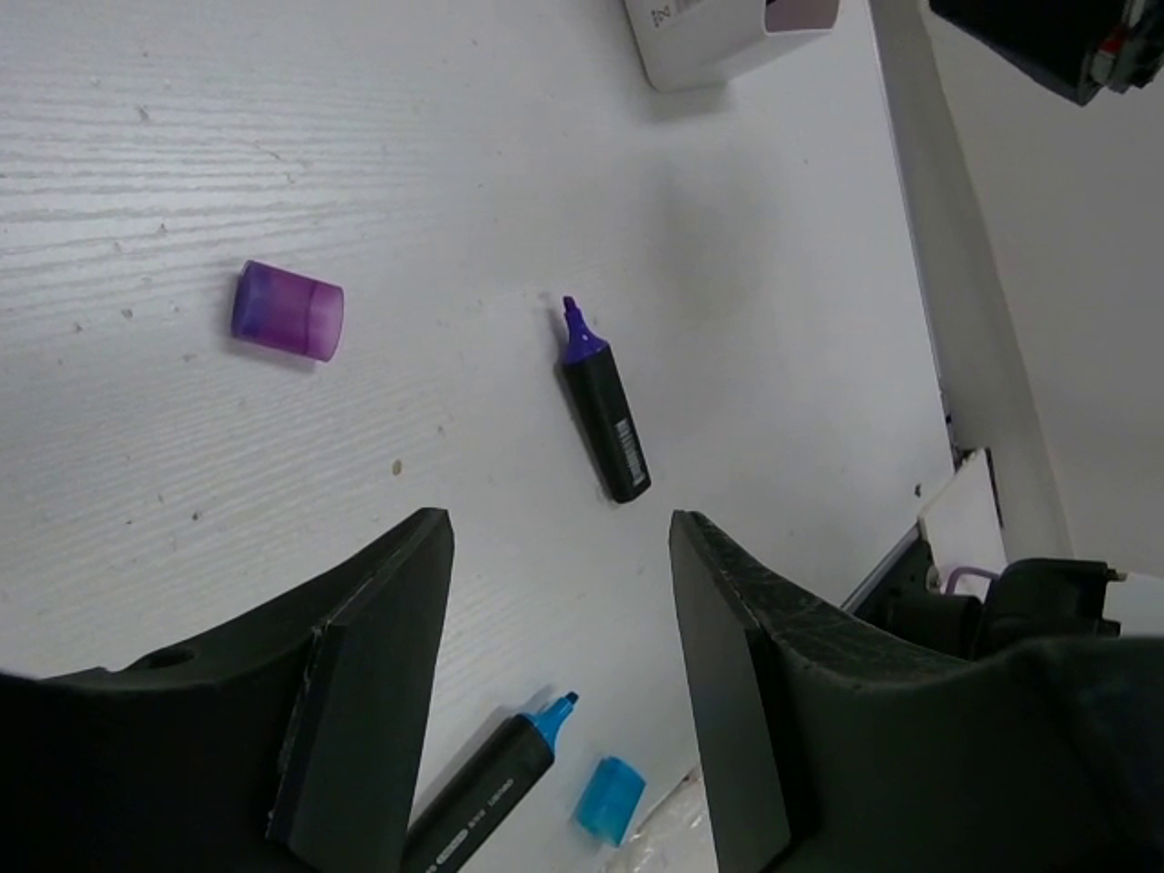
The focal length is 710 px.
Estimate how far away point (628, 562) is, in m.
0.350
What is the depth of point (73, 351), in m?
0.196
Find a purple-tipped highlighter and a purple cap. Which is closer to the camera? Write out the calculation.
Purple-tipped highlighter: pixel (588, 362), depth ≈ 31.9 cm
Purple cap: pixel (284, 310), depth ≈ 22.5 cm
Compare the depths: 22.5 < 31.9
Answer: purple cap
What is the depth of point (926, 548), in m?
0.612
